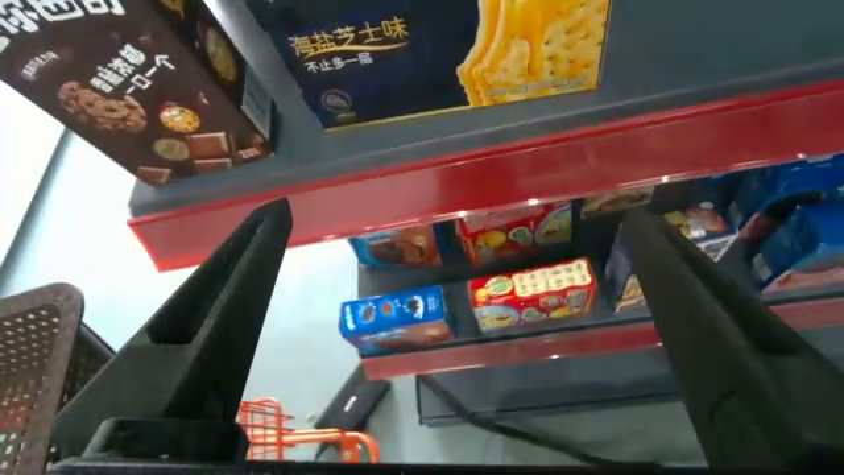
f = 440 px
Now find how far the brown cookie box near (129, 66) is from the blue cracker box near (397, 321).
(a) 55.8 cm
(b) 39.2 cm
-> (b) 39.2 cm
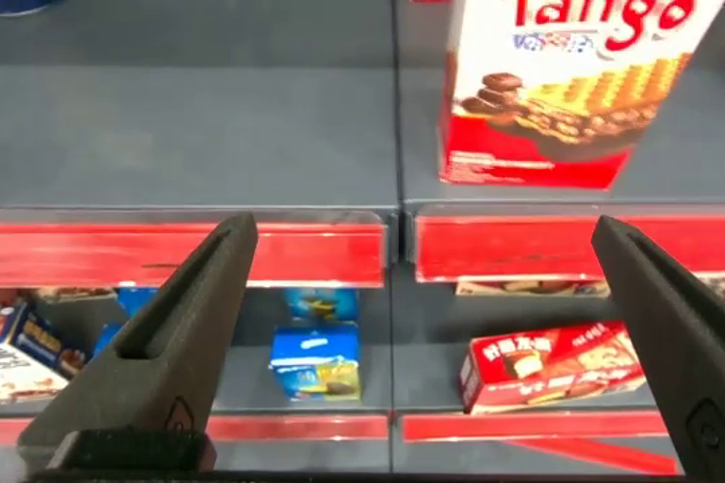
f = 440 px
Now find how far the wafer box near (567, 66) is from the blue cracker box near (316, 353).
(a) 81.3 cm
(b) 40.2 cm
-> (b) 40.2 cm
